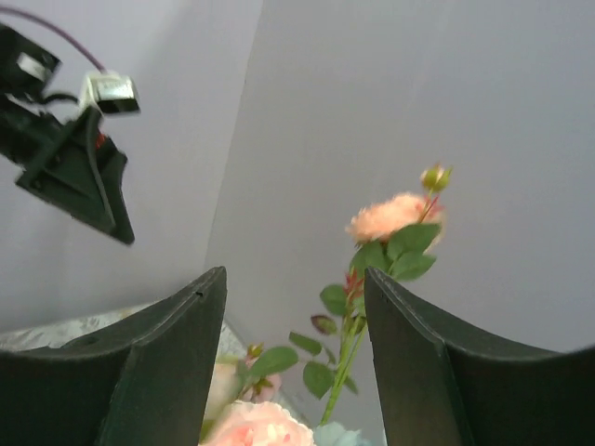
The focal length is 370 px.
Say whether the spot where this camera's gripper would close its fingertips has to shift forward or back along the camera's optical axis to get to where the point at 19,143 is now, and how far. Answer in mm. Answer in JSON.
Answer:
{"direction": "forward", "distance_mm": 213}

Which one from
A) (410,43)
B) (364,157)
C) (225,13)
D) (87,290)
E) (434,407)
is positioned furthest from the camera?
(87,290)

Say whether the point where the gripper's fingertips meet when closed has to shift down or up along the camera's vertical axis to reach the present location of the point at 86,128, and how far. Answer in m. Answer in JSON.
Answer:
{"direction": "up", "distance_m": 0.113}

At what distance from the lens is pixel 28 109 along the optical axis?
0.398 meters

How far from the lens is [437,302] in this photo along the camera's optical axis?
1.653 ft

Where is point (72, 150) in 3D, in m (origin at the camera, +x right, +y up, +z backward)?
(-0.215, 0.073, -0.346)

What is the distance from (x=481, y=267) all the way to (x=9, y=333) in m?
0.797

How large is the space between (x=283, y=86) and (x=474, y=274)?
466 millimetres

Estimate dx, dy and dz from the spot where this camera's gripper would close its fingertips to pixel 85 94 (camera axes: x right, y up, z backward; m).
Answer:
(-0.221, 0.158, -0.228)

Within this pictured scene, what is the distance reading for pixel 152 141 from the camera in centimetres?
70.2

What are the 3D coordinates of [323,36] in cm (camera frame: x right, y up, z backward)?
(4.2, 31.9, -60.7)

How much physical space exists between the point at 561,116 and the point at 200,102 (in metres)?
0.597

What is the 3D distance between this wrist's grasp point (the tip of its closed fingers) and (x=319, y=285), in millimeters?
519

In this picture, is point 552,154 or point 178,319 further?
point 552,154

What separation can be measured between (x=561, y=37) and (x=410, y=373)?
45.3 centimetres

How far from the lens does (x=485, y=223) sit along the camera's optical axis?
0.451m

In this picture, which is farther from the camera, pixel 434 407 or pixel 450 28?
pixel 450 28

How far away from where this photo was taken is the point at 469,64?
44.8 cm

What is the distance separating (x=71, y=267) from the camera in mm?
717

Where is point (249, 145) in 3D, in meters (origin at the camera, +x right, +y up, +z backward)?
(-0.101, 0.172, -0.768)

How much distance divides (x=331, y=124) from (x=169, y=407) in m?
0.573

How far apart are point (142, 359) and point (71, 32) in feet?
2.138

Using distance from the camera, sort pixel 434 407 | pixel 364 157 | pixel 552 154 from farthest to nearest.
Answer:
pixel 364 157 → pixel 552 154 → pixel 434 407

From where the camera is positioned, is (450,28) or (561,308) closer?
(561,308)

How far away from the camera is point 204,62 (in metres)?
0.690

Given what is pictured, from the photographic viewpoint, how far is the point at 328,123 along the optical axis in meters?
0.613

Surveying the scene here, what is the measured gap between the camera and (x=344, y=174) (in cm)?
59.9
